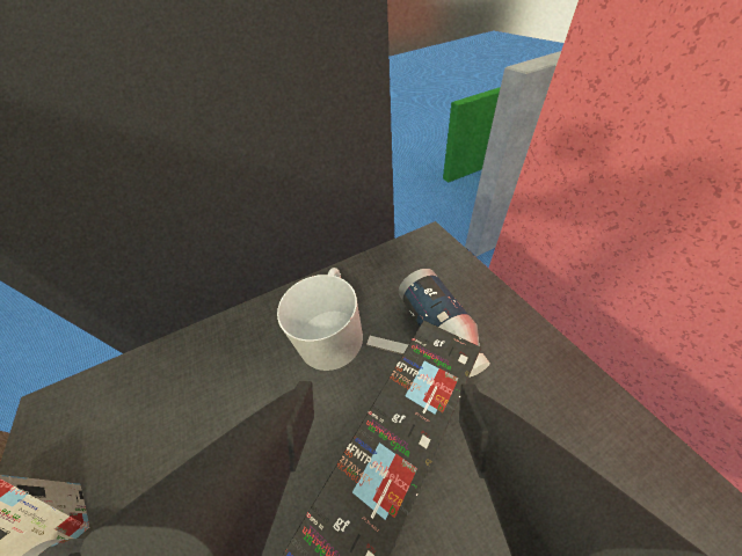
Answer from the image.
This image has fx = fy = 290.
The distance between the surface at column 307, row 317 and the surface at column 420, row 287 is 17.5 cm.
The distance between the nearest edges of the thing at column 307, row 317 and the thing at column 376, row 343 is 0.8 cm.
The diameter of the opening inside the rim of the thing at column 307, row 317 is 9.6 cm.
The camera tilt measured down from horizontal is 49°.
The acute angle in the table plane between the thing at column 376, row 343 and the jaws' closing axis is 16°.
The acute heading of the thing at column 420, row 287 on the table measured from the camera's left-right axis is 66°.
